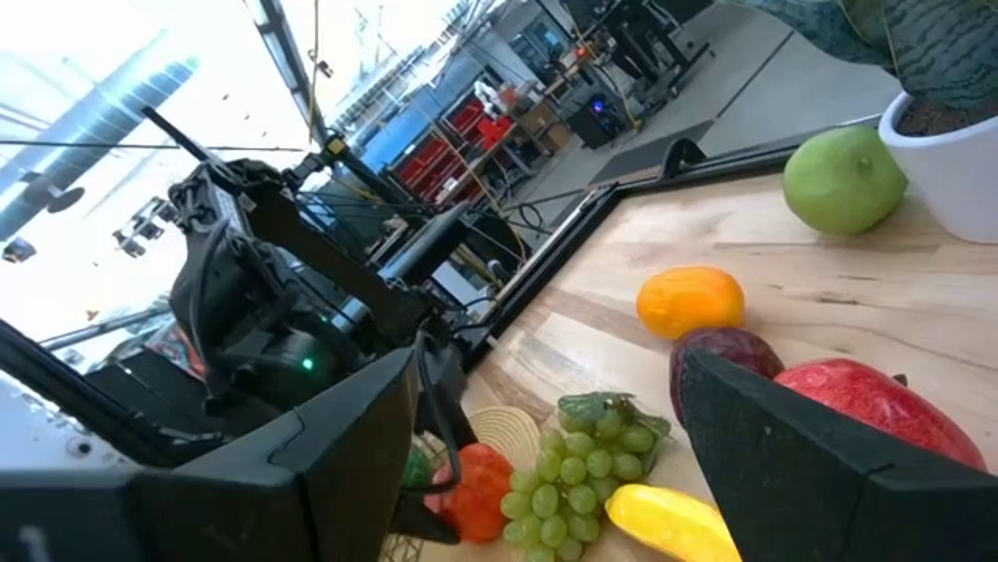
Which way the red apple at 847,384 moves to reach the yellow banana at 660,515, left or right in the image: left.
In image coordinates, the gripper lies on the following side of the green apple at 844,177: left.
Compared with the red apple at 847,384, the green apple at 844,177 is, in distance from the camera, farther.
If the green apple at 844,177 were picked up and set down at the orange-yellow fruit at 691,298, it would have traveled across the image to the left.
the on-screen vertical direction for getting the orange-yellow fruit at 691,298 to the yellow banana at 660,515 is down
Pushing the red apple at 847,384 to the orange-yellow fruit at 691,298 moves it, in depth from the camera, farther
the on-screen vertical direction for getting the yellow banana at 660,515 to the green apple at 844,177 is up
Gripper direction (vertical, image) to get closer to the red apple at 847,384: down.
